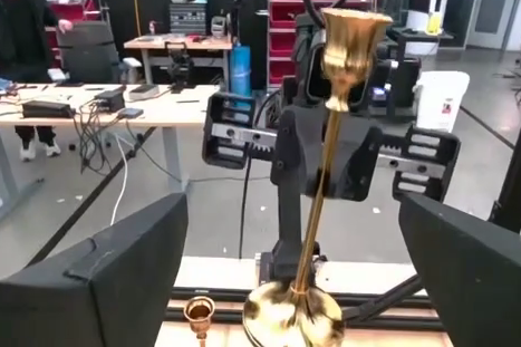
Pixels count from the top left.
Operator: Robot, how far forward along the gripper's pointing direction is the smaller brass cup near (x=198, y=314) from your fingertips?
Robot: 21.6 cm
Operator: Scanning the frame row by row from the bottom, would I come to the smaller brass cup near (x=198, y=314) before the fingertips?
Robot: yes
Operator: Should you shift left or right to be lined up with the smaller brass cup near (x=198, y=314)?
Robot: left
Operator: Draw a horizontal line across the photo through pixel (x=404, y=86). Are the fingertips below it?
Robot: yes
